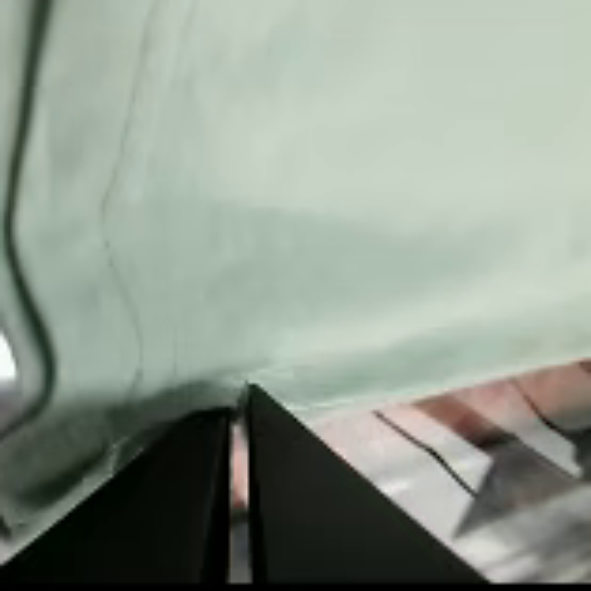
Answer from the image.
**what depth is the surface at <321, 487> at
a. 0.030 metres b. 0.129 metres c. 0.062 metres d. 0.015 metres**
b

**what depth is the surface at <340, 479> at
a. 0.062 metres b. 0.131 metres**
b

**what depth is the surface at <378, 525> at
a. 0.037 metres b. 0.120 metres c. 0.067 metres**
b

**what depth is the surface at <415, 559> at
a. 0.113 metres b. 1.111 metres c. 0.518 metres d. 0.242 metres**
a

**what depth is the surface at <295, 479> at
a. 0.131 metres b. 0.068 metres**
a

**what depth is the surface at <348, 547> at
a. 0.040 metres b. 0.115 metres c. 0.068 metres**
b

